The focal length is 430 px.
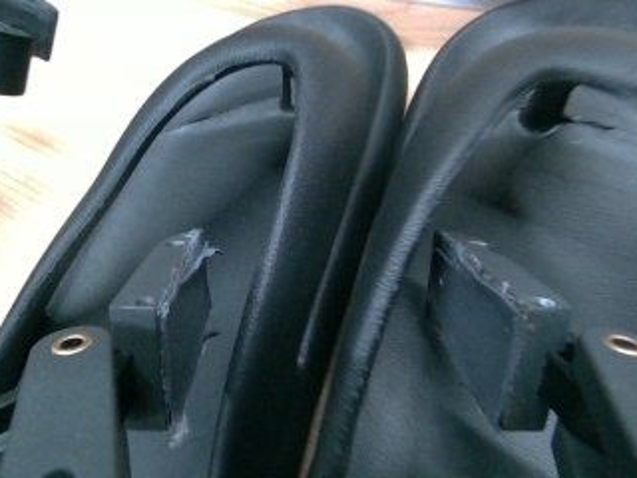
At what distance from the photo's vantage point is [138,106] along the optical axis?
0.223 metres

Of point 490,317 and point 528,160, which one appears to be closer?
point 490,317

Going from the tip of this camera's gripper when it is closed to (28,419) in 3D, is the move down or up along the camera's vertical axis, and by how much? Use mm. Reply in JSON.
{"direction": "down", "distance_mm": 17}

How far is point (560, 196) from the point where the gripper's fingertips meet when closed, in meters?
0.087

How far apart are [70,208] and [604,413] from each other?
21.1cm

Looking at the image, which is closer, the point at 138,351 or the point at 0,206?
the point at 138,351

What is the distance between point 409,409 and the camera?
124 mm

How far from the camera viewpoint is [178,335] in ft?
0.260

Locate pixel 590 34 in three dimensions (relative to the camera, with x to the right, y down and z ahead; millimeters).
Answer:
(63, -47, 105)

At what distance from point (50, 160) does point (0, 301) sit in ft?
0.261

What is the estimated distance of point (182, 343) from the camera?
8.1 centimetres

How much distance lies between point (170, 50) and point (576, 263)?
0.226m

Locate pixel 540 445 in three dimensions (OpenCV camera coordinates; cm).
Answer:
(4.6, 4.3, 9.3)

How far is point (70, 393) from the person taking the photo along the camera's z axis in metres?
0.058

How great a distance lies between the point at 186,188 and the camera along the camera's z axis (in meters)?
0.172

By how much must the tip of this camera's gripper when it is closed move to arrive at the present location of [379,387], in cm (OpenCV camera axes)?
(1.8, 3.7, 1.4)

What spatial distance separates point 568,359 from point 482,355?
15mm

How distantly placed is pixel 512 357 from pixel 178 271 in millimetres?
61

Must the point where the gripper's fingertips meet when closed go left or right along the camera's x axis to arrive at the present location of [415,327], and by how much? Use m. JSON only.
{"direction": "right", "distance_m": 0.026}

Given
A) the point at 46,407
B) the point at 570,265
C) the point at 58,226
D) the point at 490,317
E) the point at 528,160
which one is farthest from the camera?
the point at 58,226

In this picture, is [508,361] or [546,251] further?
[546,251]

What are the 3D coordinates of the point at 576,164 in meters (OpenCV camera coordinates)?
(0.084, -0.025, 0.148)

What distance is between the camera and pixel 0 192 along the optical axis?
214mm

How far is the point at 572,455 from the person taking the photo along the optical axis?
0.217 feet

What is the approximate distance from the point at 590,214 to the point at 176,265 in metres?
0.127

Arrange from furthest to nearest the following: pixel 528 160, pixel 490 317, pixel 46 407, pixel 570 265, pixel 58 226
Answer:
pixel 58 226 > pixel 528 160 > pixel 570 265 > pixel 490 317 > pixel 46 407

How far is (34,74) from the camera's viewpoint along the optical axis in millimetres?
263
